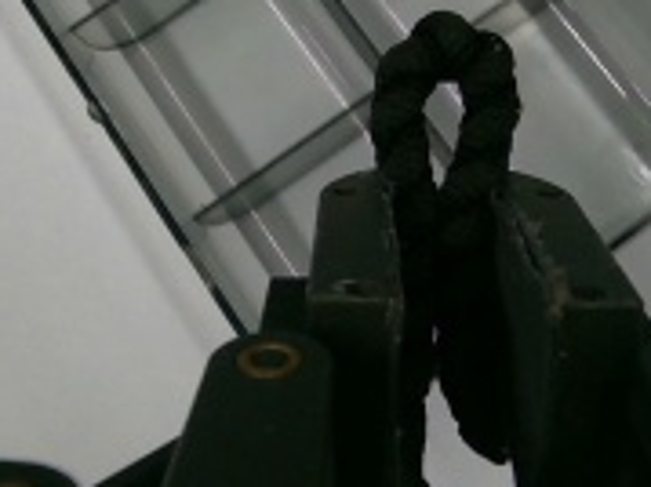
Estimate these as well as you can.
- Report the point-to-point distance between the point at (372, 230) and the point at (547, 452). I need it in centimeters. Digits only.
= 2.8
- Estimate depth: the point at (212, 23). I need it in centimeters. Digits only.
= 21.9
- am i right that the point at (372, 230) is further from camera than the point at (34, 477)
Return a boolean.
= True
